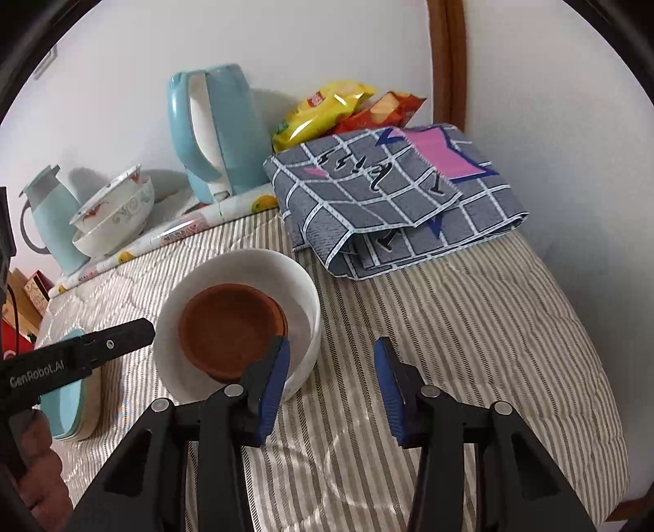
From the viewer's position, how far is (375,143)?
0.259 meters

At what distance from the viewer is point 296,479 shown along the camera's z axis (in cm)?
12.9

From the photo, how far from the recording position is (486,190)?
0.233m

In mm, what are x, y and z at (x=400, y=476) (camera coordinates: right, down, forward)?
(45, 130, 123)

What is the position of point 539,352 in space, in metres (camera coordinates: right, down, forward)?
(0.180, 0.064, 0.155)

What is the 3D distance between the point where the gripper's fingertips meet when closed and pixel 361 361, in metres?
0.061

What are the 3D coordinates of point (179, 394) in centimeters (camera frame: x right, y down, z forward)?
(-9.3, 7.1, 12.1)

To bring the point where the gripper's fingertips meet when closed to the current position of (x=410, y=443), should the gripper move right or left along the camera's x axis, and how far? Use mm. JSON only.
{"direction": "right", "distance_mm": 22}

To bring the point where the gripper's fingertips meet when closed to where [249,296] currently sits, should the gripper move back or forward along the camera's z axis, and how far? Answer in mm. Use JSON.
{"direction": "forward", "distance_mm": 36}

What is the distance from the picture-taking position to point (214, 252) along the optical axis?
11.08 inches

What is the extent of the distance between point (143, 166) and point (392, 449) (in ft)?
1.962

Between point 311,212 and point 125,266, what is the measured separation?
12.82 inches

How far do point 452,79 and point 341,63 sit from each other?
0.223 meters

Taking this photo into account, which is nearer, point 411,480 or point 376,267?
point 411,480

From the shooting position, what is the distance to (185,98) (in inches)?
7.34

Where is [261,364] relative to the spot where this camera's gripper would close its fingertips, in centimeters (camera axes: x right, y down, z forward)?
(-2.9, -0.2, -3.6)

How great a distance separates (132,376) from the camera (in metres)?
0.186

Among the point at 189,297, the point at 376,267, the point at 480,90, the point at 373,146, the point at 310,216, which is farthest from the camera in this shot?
the point at 480,90

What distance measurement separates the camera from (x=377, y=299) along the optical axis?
0.212 m

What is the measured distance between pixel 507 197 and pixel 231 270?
29.1cm

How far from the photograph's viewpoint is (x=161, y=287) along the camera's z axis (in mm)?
258

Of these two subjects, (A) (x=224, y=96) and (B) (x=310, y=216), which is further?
(A) (x=224, y=96)

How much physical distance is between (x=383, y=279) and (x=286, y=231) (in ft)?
0.422

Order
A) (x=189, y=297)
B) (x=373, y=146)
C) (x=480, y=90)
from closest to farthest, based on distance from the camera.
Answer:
(x=189, y=297), (x=373, y=146), (x=480, y=90)

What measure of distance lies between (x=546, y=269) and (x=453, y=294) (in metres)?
0.133

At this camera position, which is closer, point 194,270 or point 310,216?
point 194,270

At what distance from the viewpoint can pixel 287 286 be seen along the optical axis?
175 mm
